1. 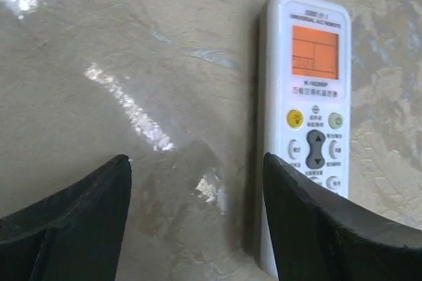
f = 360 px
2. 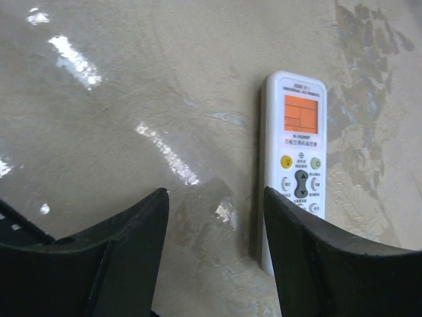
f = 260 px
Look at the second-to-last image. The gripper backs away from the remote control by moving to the left.
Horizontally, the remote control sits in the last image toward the right.
